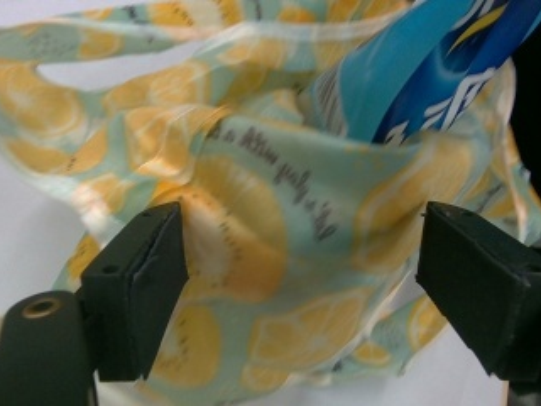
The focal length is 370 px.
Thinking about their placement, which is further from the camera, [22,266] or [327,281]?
[22,266]

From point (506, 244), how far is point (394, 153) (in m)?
0.03

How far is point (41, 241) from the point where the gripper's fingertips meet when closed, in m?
0.18

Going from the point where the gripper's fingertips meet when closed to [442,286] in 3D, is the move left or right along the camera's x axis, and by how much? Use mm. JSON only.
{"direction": "right", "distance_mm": 33}

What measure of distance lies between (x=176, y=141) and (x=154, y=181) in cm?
1.3

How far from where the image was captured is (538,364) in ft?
0.22

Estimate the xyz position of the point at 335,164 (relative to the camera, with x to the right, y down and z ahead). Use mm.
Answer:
(17, -10, 94)

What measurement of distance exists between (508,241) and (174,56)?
0.984 feet

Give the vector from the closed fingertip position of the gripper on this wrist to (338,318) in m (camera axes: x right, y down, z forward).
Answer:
(0.015, 0.032, 0.012)

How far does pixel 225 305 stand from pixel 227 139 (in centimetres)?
5.3

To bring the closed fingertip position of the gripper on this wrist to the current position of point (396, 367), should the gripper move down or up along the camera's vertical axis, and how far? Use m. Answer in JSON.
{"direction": "down", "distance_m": 0.095}

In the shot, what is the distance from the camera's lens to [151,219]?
8.8cm

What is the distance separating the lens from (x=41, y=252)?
0.21 meters

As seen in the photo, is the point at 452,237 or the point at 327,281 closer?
the point at 452,237

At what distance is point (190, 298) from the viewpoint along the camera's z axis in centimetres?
11.4

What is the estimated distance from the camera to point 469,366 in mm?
288

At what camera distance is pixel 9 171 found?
0.737ft

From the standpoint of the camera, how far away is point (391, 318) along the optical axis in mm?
228

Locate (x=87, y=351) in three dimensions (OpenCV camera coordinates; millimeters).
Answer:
(-28, 22, 55)

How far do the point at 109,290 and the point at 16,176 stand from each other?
0.679 ft

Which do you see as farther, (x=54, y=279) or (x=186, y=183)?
(x=54, y=279)

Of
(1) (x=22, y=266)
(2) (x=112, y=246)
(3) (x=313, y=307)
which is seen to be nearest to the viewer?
(2) (x=112, y=246)

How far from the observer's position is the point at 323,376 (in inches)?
8.88

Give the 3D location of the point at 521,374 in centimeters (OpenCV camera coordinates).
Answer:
(4.7, 3.2, 6.9)

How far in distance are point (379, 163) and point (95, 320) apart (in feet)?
0.24

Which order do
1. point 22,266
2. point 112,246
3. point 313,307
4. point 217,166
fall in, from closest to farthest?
point 112,246 → point 217,166 → point 313,307 → point 22,266

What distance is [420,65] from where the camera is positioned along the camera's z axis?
0.09 metres
